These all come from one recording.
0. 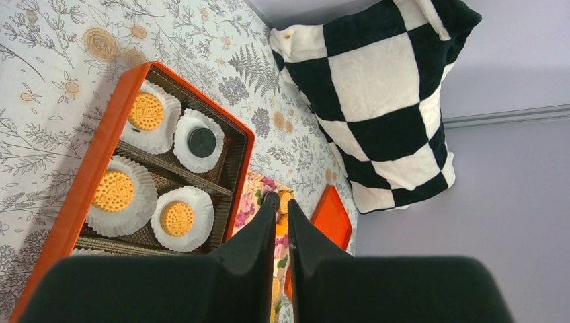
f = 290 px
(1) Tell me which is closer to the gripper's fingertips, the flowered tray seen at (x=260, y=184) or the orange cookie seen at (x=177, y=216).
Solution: the orange cookie
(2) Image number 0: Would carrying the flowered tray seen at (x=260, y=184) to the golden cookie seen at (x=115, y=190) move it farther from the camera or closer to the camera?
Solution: closer
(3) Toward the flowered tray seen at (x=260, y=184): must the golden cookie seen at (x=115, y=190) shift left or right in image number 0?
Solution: right
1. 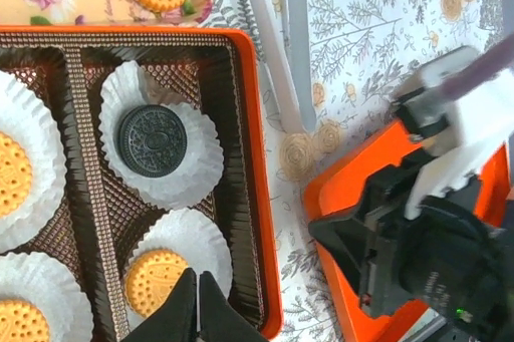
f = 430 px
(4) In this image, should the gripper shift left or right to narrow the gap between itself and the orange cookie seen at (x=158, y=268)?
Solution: left
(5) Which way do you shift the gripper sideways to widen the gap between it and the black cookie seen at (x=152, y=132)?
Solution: right
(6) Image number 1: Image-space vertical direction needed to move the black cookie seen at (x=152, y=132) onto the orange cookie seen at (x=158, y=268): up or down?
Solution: down
